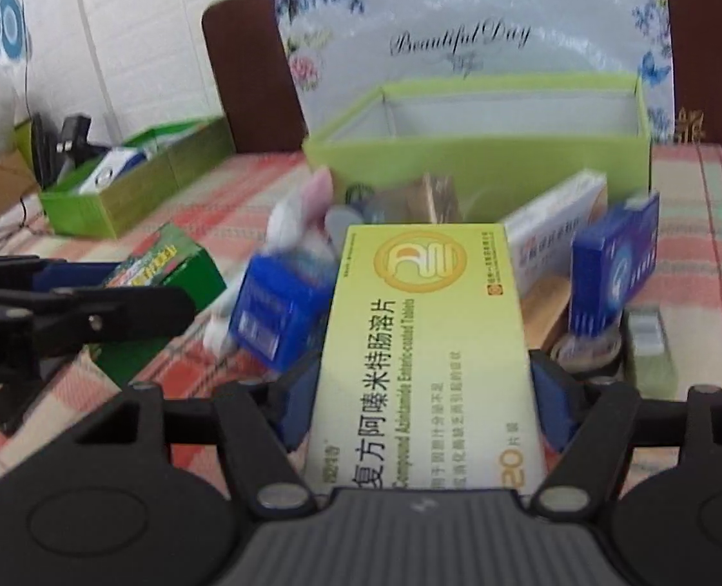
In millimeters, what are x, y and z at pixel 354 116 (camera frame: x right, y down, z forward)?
(-9, -173, 451)

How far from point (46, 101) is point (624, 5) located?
4.309ft

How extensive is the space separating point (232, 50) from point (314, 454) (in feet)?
2.247

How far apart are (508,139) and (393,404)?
241mm

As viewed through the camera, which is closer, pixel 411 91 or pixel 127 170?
pixel 411 91

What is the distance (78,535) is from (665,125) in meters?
0.565

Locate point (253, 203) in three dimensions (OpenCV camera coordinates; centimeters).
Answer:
(-12.9, -10.4, 55.3)

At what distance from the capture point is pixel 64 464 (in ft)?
0.200

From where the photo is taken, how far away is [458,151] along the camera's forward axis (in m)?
0.329

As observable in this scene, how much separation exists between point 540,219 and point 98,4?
961 mm

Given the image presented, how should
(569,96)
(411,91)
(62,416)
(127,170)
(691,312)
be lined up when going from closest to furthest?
(691,312) < (62,416) < (569,96) < (411,91) < (127,170)

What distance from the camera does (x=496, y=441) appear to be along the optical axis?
115 mm

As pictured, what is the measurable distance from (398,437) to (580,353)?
0.153 metres

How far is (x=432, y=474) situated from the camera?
11.2 cm

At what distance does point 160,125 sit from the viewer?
813mm

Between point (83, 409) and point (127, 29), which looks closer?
point (83, 409)

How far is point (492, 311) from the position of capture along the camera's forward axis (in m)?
0.146

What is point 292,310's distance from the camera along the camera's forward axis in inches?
10.34

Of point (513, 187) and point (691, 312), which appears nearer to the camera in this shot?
point (691, 312)

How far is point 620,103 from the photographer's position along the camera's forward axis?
0.376m

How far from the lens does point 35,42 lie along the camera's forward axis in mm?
904

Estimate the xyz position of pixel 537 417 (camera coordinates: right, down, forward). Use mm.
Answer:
(46, 34, 118)

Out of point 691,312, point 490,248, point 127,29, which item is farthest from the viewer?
point 127,29
